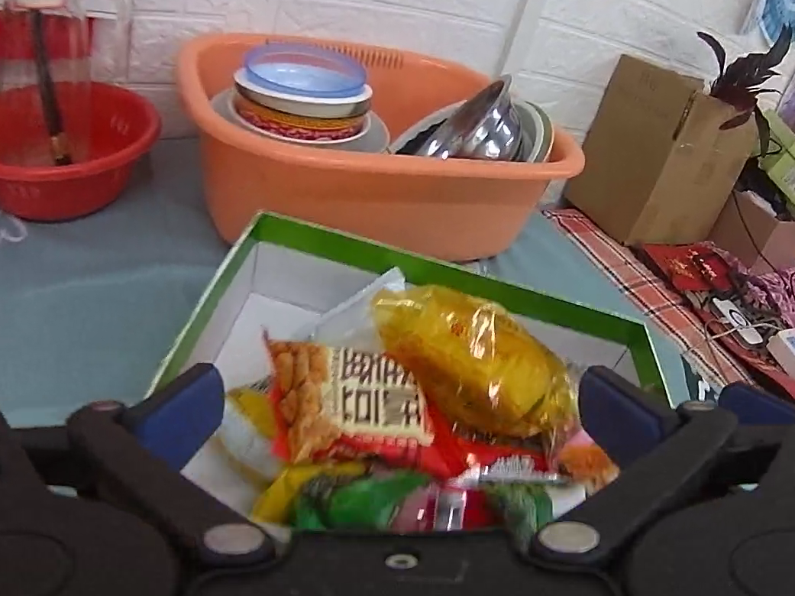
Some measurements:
Moving the orange-and-white packet located at <357, 396> toward the red bowl located at <59, 192>: up or down, as seen in the picture?
up
Which direction, right or left, would a robot push the red bowl located at <59, 192> to get it to the orange-and-white packet located at <357, 396>?
right
Please say whether the crinkly yellow packet located at <472, 357> is too wide for gripper fingers that open to 9 centimeters.
no
